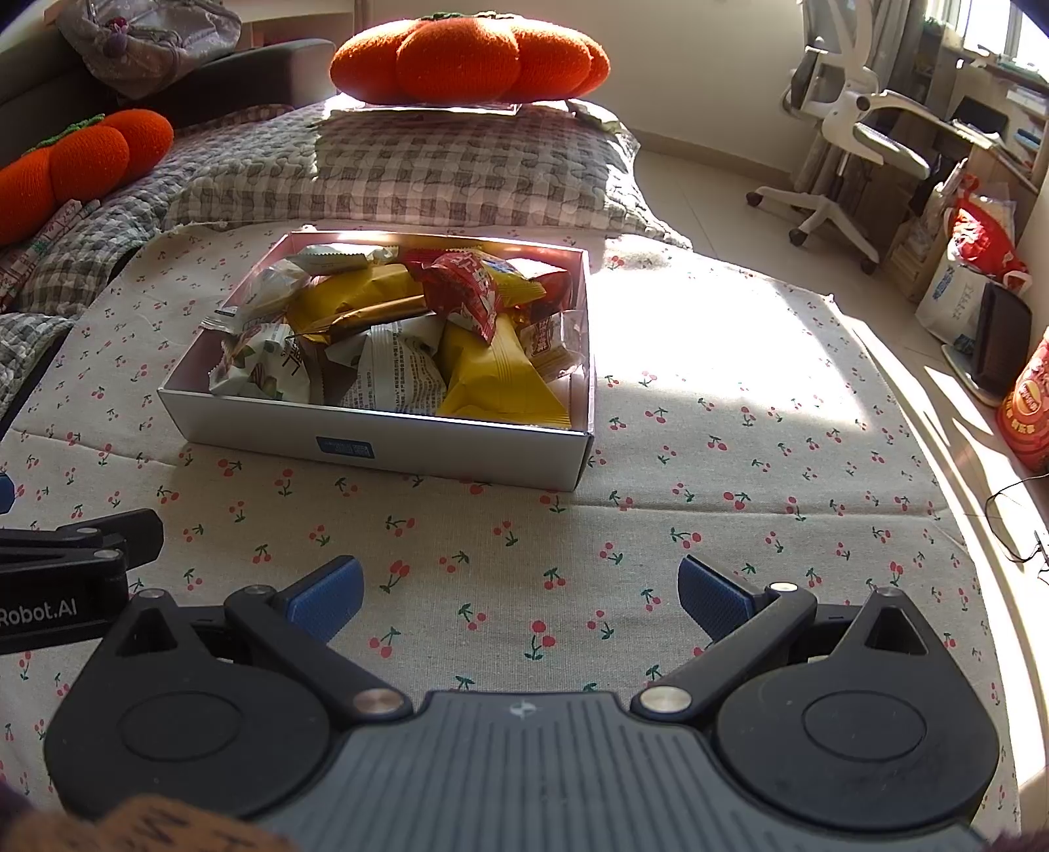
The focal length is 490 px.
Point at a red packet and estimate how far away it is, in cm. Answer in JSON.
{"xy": [460, 291], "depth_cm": 25.6}
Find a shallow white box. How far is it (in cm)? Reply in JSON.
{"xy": [533, 457], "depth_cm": 24.2}
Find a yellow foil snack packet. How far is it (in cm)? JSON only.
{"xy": [493, 383], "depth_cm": 24.9}
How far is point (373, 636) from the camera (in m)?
0.203
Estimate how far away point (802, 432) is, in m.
0.318
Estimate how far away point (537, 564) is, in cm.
23.4
